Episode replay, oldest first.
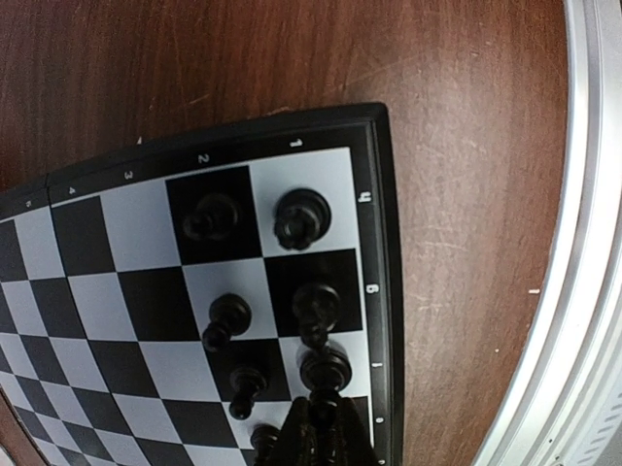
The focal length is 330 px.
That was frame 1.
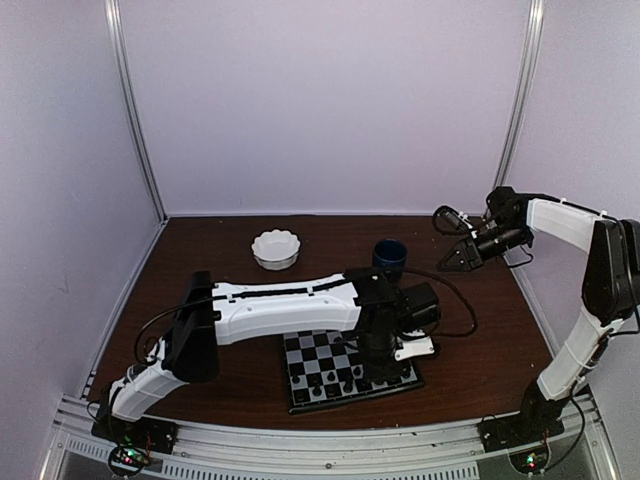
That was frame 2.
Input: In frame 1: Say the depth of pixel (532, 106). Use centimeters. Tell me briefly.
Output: The camera is 10.8 centimetres from pixel (532, 106).
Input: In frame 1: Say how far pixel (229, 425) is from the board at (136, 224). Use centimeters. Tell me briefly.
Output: About 9.7 centimetres, straight-line.
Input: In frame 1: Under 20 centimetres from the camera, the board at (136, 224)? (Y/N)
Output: Y
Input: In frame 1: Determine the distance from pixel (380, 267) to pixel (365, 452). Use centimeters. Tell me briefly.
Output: They're about 6.2 centimetres apart.
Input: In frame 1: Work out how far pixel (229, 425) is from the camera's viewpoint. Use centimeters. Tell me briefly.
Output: Roughly 13.1 centimetres from the viewpoint.
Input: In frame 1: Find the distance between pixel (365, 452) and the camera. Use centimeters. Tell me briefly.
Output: Somewhere near 6.3 centimetres.
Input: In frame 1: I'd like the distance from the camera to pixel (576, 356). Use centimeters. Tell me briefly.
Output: That's 13.5 centimetres.
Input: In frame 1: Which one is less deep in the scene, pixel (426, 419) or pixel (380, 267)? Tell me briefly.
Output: Pixel (380, 267) is in front.
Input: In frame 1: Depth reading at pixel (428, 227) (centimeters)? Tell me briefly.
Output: Approximately 12.2 centimetres.
